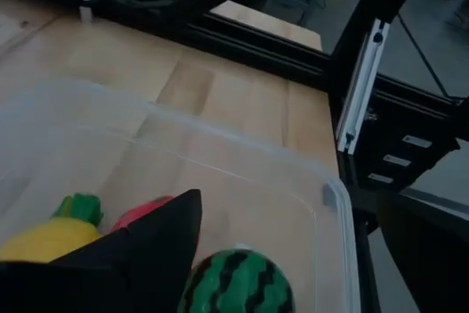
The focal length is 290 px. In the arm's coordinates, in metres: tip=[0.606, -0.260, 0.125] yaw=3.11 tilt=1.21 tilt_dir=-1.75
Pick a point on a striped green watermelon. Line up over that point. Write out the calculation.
Striped green watermelon: at (236, 282)
Spot straight below the gripper: (248, 265)
Offset right in the picture ≈ -0.005 m
Offset up in the picture ≈ -0.009 m
Picture right, in the arm's axes = (cos(yaw), sin(yaw)) = (cos(3.11), sin(3.11)) = (-1.000, 0.032)
Picture up, in the arm's axes = (-sin(yaw), cos(yaw)) = (-0.032, -1.000)
Move = offset right · picture right + offset up · picture up = -0.005 · (-1.000, 0.032) + (-0.009) · (-0.032, -1.000) = (0.005, 0.009) m
Goal = tip + move = (0.606, -0.260) + (0.005, 0.009) = (0.611, -0.251) m
Distance to move = √(0.005² + 0.009²) = 0.010 m
Lined up before moving (within 0.02 m)? 0.010 < 0.02, so yes
